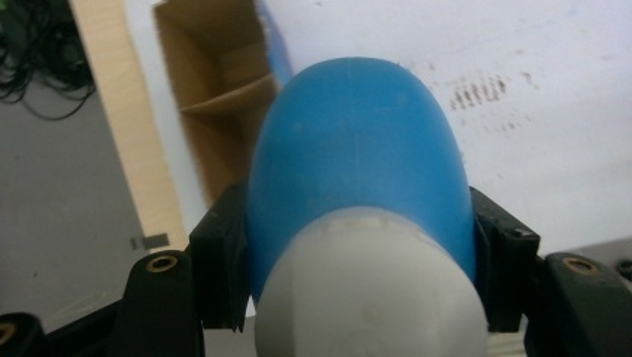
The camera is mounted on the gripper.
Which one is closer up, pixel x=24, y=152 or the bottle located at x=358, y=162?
Pretty sure it's the bottle located at x=358, y=162.

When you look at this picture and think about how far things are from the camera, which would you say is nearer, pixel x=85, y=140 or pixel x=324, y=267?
Pixel x=324, y=267, by the look of it.

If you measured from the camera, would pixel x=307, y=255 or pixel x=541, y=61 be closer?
pixel x=307, y=255

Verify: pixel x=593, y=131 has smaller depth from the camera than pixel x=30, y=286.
Yes

